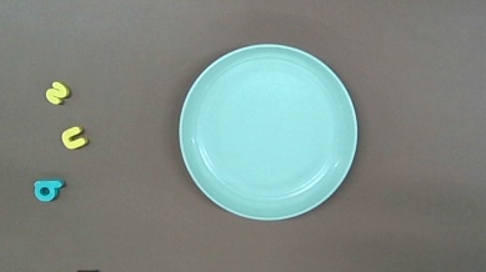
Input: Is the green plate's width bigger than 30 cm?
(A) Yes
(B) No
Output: B
